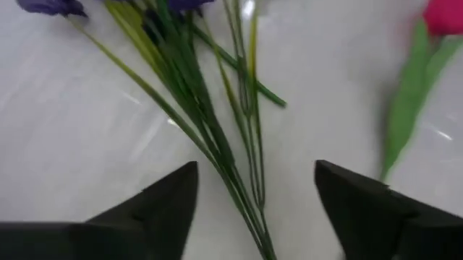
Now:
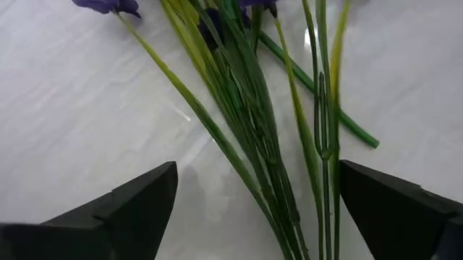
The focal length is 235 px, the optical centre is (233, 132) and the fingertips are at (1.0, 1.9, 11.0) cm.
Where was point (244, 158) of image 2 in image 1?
[193, 126]
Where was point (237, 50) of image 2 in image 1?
[176, 43]
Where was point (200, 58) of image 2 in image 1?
[147, 51]
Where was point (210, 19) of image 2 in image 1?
[151, 20]
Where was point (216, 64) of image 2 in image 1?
[161, 56]
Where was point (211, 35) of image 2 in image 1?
[154, 32]
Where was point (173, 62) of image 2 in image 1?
[124, 56]
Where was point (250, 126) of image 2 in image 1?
[195, 103]
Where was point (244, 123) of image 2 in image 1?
[190, 101]
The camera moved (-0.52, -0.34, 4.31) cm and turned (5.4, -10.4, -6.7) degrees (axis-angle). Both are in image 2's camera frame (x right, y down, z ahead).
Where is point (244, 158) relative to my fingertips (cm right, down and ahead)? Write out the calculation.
In image 1: (193, 126)
Lens distortion: small
With the camera's turn undone = (193, 126) rotated by (-5.4, 10.4, 6.7) degrees = (236, 146)
Shift in y = 146 - 158 = -12 px
Pixels from centre = 146 - 132 = 14 px
Depth = (focal length × move down - pixels from centre × move ahead) / shift = (235 × (-0.34) - 14 × 4.31) / (-12) = (-79.9 - 60.34) / (-12) = -140.24 / (-12) = 11.7 cm
Right of the camera = (x - centre x) × depth / focal length = (244 - 233) × 11.7 / 235 = 0.5 cm
Down from the camera = (y - centre y) × depth / focal length = (158 - 132) × 11.7 / 235 = 1.3 cm
Offset = (right, down, depth) - fingertips = (0.5, 1.3, 11.7) - (1.0, 1.9, 11.0) = (-0.5, -0.6, 0.7) cm
Is that point where the fingertips would close? maybe
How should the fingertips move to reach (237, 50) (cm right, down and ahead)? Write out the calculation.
In image 1: (176, 43)
Lens distortion: small, but there's too little parallax to triangulate reliably
Depth by eye ≈ 12.9 cm
Right of the camera = (x - centre x) × depth / focal length = (237 - 233) × 12.9 / 235 = 0.2 cm
Down from the camera = (y - centre y) × depth / focal length = (50 - 132) × 12.9 / 235 = -4.5 cm
Offset = (right, down, depth) - fingertips = (0.2, -4.5, 12.9) - (1.0, 1.9, 11.0) = (-0.8, -6.4, 1.9) cm
Is that point where the fingertips would close? no
